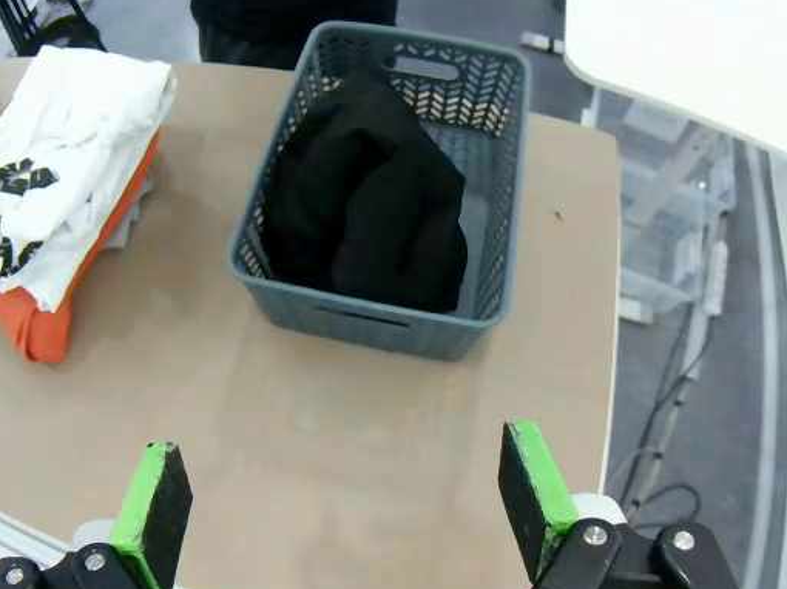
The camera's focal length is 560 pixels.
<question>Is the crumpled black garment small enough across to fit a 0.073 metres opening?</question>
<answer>No</answer>
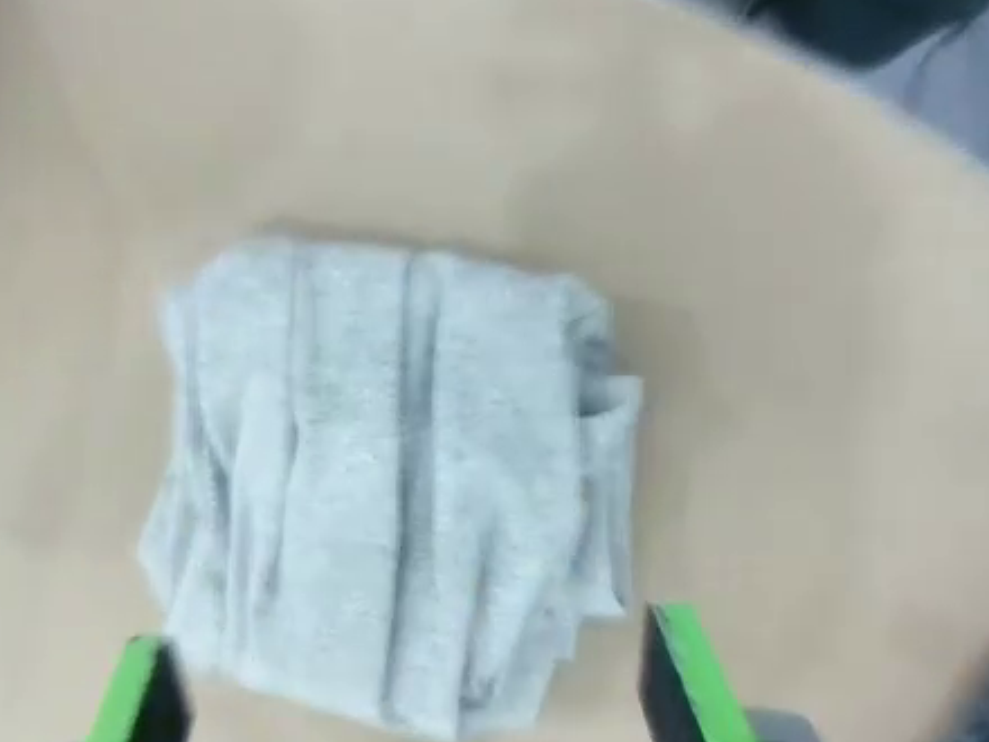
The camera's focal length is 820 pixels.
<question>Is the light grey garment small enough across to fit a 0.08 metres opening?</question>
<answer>No</answer>
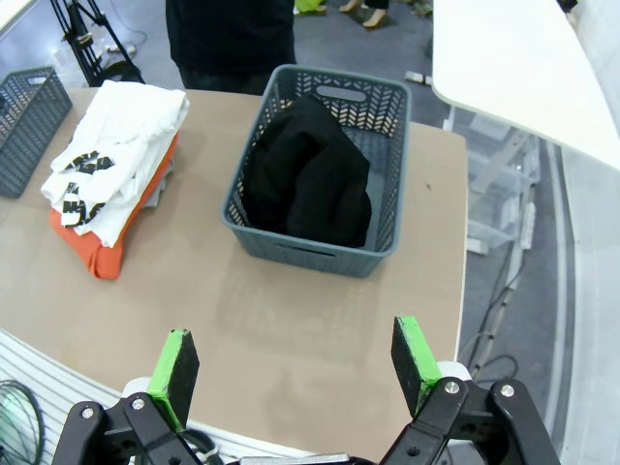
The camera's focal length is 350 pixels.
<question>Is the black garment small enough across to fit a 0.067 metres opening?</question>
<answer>No</answer>
